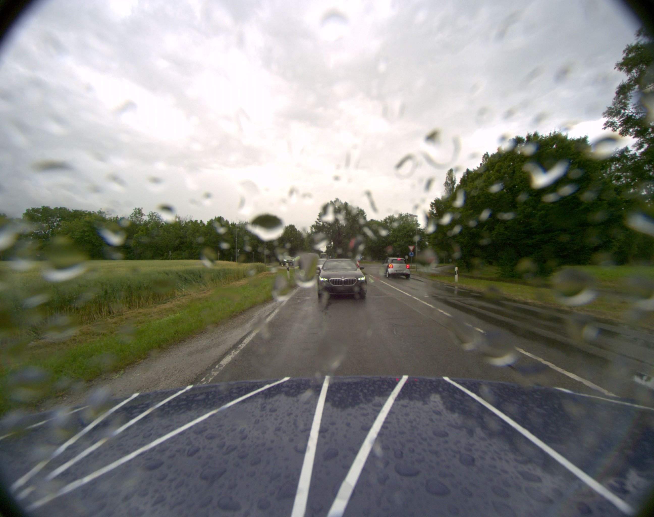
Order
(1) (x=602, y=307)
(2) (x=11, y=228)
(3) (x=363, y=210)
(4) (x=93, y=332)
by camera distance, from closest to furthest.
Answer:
(4) (x=93, y=332), (1) (x=602, y=307), (3) (x=363, y=210), (2) (x=11, y=228)

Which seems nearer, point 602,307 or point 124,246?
point 602,307

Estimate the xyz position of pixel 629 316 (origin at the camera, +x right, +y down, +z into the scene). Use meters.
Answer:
(8.47, 1.56, 6.46)

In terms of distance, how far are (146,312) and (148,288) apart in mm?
834

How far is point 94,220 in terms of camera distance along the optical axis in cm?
5778

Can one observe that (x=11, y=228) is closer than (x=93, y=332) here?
No

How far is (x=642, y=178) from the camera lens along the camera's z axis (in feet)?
31.2

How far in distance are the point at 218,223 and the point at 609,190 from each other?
62834mm

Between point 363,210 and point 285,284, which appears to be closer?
point 285,284

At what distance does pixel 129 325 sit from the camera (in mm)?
6169

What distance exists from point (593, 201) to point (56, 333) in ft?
74.7

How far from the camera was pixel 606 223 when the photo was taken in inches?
508

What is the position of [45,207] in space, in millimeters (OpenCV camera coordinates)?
(-93897, -17615, 76199)

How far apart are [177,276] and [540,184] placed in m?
21.6

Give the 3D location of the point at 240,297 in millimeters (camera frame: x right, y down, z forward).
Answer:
(-3547, 1472, 9229)

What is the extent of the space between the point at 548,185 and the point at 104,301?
2480 cm

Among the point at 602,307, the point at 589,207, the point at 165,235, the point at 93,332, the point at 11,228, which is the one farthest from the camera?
the point at 11,228

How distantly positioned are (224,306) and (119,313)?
3239 mm

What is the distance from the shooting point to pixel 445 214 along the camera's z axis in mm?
22506

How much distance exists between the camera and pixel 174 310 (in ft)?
26.0

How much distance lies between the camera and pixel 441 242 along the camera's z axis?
939 inches

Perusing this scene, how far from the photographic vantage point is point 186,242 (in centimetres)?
6730

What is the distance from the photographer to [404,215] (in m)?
70.3
